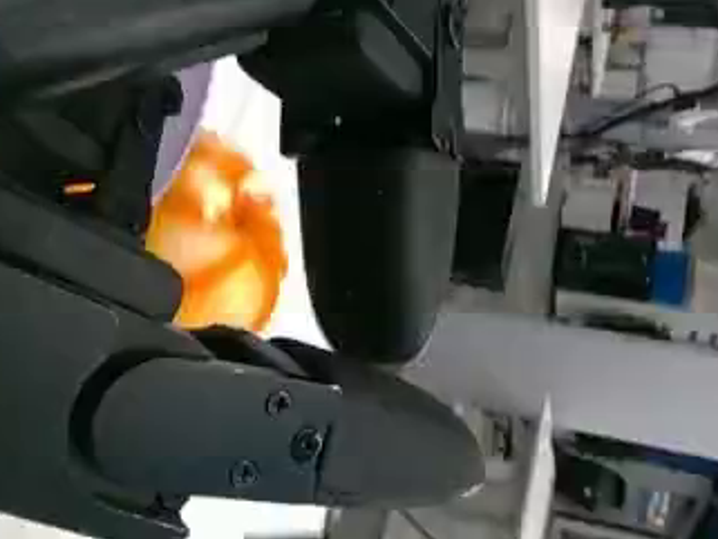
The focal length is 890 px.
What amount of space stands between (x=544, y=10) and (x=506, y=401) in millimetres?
1964

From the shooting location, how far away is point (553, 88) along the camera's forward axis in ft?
4.683

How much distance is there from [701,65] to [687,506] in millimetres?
2380

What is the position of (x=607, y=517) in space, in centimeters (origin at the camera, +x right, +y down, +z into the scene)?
(134.0, 134.5, 482.6)

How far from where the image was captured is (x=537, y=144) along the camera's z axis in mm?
1380

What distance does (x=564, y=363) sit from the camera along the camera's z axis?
2.949m

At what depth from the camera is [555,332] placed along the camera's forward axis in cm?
297.5

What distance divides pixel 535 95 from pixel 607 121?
116.4 centimetres

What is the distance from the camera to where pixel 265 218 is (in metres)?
0.459

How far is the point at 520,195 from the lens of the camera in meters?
2.634

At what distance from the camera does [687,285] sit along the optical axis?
5017 mm

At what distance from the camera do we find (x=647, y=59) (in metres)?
4.928

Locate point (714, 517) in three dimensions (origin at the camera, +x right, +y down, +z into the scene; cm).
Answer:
(190.2, 133.3, 478.1)

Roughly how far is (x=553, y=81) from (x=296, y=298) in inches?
36.55

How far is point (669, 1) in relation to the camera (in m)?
2.719

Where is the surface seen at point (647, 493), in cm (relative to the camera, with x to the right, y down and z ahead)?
(154.2, 120.0, 477.8)

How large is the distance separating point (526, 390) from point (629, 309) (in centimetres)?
238.7
